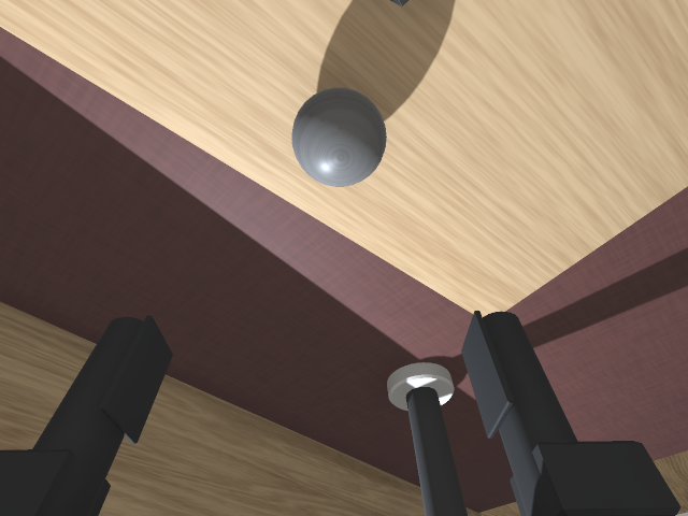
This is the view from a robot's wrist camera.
1. Would the ball near (x=339, y=137) remain out ahead of the end effector after it moves 100 mm forward? Yes or no?
yes
2. Where does the spot at pixel (x=417, y=432) sit, left or right, with respect to the gripper?
For the spot at pixel (x=417, y=432), it's right.
3. Is the target, the spot at pixel (x=156, y=305), left or right of where the fingers are?
Left, I think.
4. Along the approach vector, what's the offset from the TCP to the spot at pixel (x=156, y=305)?
198 mm from the fingertips.
5. In the left-right direction, how far is the ball near (x=339, y=137) from the fingers?
From here, 8 mm right.
